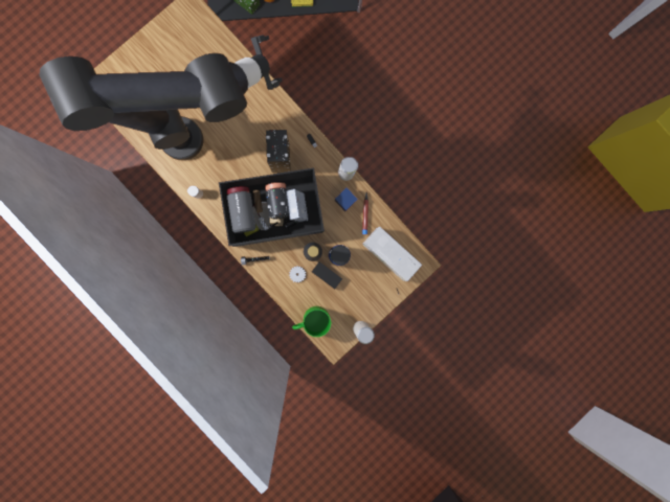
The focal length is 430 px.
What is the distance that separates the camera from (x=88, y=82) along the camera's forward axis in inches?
35.74

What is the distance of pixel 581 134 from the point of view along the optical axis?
2219mm

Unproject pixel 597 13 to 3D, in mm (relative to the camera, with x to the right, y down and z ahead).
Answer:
(1367, -1241, 2231)

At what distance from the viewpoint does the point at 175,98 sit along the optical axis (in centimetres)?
96.3

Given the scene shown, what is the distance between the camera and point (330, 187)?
1462 millimetres

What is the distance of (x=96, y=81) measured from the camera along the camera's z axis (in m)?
0.913

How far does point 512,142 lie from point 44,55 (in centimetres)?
235.1

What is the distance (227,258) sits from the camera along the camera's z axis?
6.918ft

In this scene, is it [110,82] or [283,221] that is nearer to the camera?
[110,82]

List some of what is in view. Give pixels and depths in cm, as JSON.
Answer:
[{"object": "can", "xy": [363, 332], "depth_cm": 132.8}, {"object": "box", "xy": [296, 205], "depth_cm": 132.7}, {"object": "block", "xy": [327, 275], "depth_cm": 143.0}, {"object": "mug", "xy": [315, 321], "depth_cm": 144.9}]

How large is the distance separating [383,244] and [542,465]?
164.1 cm

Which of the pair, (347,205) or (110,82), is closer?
(110,82)

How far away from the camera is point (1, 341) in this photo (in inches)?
80.45

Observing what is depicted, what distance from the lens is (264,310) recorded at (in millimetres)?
2116

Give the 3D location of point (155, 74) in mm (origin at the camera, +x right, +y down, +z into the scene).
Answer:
(-398, -391, 949)

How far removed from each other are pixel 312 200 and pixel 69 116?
74.4 cm

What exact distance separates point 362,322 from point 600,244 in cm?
153.6

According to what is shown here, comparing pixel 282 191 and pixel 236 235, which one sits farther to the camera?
pixel 236 235
